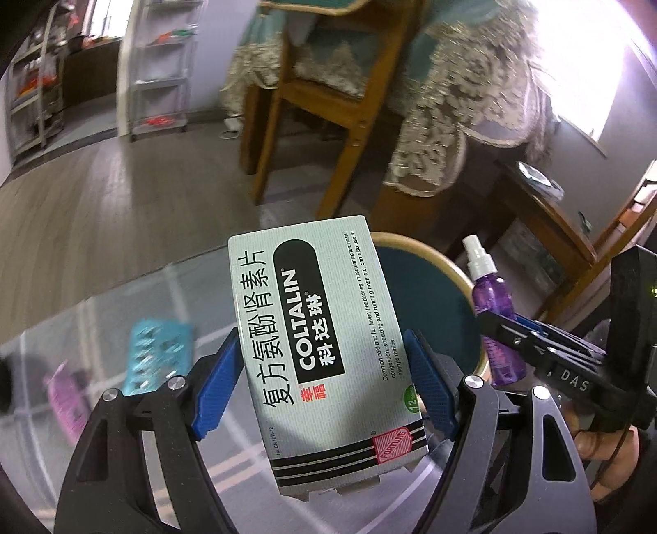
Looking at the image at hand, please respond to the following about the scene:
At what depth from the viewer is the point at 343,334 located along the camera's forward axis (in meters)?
0.103

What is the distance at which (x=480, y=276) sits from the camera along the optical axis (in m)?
0.173

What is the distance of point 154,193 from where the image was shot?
70.0 centimetres

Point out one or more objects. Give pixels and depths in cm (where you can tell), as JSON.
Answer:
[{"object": "glass table", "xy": [103, 312]}, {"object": "Coltalin medicine box", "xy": [325, 349], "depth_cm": 10.0}]

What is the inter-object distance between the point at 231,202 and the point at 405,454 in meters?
0.820

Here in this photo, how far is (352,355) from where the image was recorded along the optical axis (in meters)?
0.100

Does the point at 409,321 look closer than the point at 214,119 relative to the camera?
Yes

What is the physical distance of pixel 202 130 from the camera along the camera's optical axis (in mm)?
1141

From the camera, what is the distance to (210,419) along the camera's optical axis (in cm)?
6.8

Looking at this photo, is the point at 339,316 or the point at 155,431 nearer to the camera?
the point at 155,431

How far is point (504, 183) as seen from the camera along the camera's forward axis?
1.636ft

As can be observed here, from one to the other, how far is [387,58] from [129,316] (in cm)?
50.5

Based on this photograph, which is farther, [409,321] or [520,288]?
[520,288]

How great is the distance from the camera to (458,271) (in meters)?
0.359

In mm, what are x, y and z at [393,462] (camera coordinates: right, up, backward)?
(29, -82, -82)

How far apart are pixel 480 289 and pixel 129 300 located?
34.6 centimetres

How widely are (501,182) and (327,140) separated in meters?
1.145

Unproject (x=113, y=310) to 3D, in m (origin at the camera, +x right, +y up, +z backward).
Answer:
(-0.237, -0.046, -0.206)
